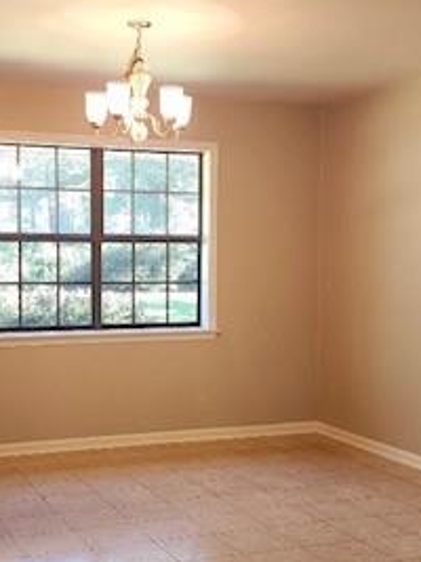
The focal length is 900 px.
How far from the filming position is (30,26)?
4.42 metres

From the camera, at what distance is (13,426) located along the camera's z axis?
5.92m

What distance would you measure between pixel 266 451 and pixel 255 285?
4.04ft

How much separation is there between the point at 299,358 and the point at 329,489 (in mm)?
1695

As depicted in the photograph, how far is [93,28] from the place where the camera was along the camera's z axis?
4466mm

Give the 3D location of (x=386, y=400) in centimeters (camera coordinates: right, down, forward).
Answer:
(117, 81, 606)

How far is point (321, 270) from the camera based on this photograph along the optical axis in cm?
684

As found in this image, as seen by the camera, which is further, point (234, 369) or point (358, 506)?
point (234, 369)

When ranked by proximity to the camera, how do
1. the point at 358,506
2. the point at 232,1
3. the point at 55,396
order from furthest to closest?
the point at 55,396 > the point at 358,506 > the point at 232,1

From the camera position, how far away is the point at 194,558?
4.03 metres

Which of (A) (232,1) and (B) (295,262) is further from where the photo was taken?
(B) (295,262)

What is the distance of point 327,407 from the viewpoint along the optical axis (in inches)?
267

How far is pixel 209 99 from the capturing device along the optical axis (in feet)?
21.1

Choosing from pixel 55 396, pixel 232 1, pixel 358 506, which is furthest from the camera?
pixel 55 396

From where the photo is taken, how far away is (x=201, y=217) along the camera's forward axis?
6.62 metres

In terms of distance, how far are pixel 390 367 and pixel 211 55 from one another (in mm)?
2377

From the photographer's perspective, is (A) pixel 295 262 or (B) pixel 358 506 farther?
(A) pixel 295 262

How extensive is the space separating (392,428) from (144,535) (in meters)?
2.27

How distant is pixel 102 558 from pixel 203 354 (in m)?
2.64

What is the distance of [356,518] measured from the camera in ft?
15.4

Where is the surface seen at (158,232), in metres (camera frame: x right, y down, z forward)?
(-0.38, -0.35, 6.50)

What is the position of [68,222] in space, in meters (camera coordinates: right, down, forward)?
(-0.99, -0.41, 6.20)

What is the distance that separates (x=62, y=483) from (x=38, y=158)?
2.22 m
